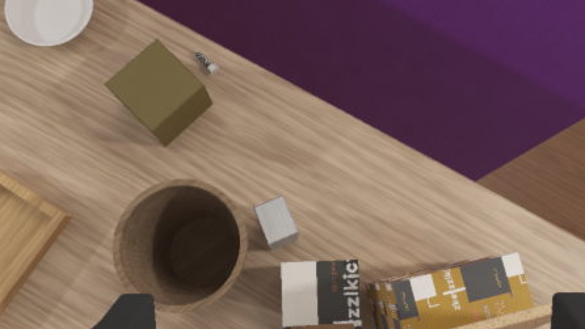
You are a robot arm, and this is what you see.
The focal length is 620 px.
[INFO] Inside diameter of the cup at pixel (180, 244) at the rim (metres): 0.078
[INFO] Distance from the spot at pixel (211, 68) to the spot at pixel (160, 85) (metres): 0.063
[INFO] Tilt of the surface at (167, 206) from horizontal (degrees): 84
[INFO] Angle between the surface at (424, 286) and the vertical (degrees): 90
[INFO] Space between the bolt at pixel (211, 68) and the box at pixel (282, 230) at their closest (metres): 0.131
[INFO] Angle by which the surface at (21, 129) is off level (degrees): 0
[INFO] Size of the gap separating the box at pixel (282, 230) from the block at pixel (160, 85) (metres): 0.099
